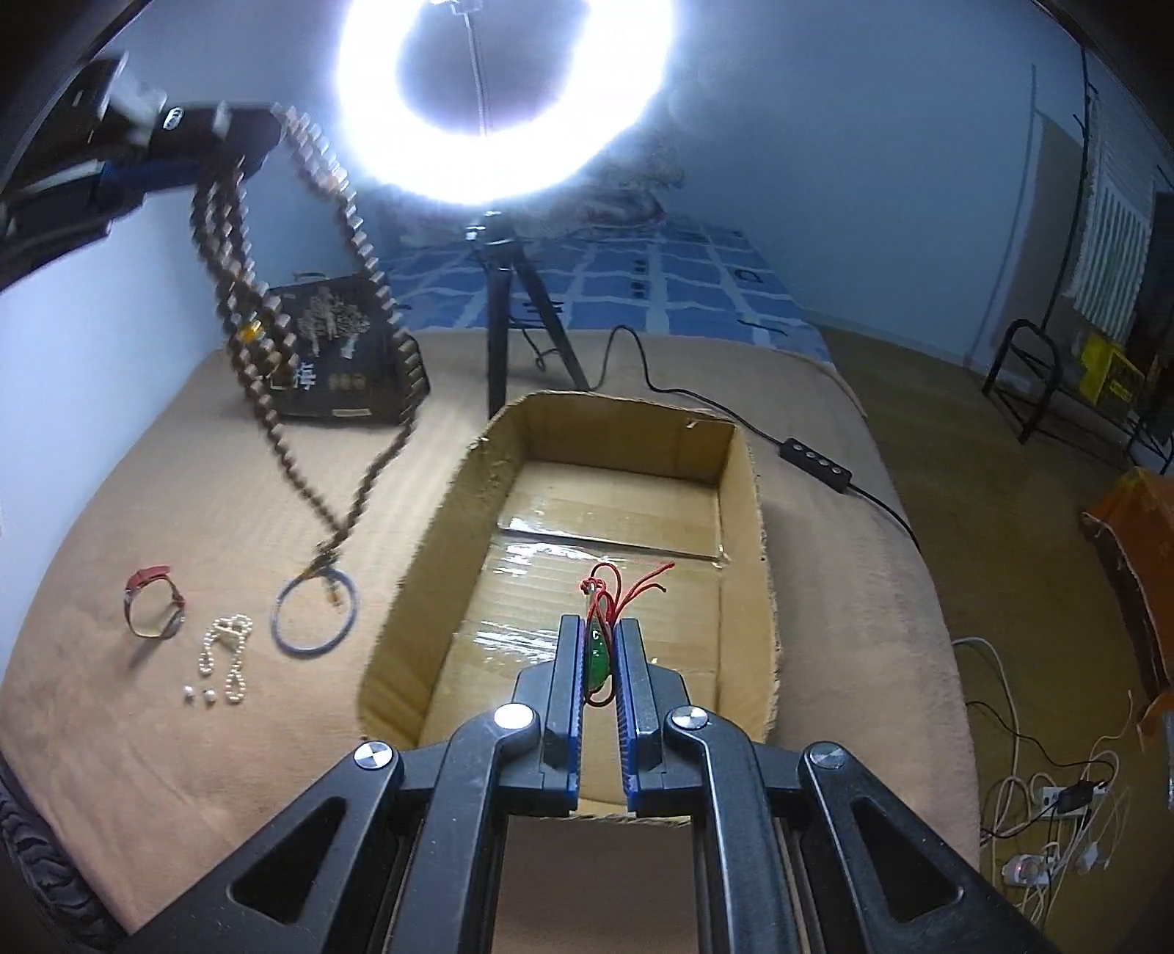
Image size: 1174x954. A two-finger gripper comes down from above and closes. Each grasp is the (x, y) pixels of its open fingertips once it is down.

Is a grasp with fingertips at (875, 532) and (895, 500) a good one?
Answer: No

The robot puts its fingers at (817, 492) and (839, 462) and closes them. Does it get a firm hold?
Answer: Yes

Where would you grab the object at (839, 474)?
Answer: [[798, 482], [825, 453]]

